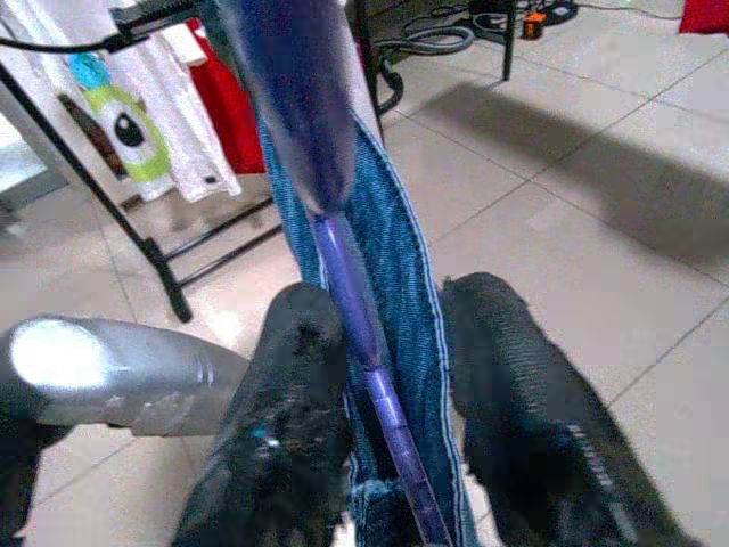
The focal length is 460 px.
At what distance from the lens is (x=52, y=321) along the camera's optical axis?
1.215 feet

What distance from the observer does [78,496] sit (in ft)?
3.03

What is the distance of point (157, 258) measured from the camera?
128.0 cm

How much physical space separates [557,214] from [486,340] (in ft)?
3.83

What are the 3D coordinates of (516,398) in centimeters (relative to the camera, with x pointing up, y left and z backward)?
(-1.8, -2.1, -6.4)

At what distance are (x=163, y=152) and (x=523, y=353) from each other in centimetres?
122.0

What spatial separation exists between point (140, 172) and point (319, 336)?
1253 millimetres

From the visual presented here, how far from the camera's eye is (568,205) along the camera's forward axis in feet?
3.78

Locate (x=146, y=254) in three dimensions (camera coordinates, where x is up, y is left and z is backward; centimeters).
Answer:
(4.0, 62.3, -129.3)

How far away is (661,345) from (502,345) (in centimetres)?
100.4

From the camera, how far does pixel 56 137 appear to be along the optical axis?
1037 millimetres

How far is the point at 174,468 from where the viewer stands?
36.17 inches

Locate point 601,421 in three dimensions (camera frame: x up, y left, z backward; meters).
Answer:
(-0.020, -0.032, -0.061)

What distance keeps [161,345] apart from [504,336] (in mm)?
429

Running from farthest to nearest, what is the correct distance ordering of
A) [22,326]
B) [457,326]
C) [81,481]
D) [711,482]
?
[81,481], [711,482], [22,326], [457,326]

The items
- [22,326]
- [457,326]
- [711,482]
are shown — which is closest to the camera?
[457,326]

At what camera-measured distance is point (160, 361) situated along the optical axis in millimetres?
424

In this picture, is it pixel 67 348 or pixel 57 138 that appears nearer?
pixel 67 348

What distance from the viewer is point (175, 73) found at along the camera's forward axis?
93.5 centimetres

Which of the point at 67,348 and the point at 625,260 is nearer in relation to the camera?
the point at 67,348

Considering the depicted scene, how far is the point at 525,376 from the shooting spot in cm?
6.5

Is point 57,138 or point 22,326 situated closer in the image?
point 22,326

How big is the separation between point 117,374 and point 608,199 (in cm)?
113.8
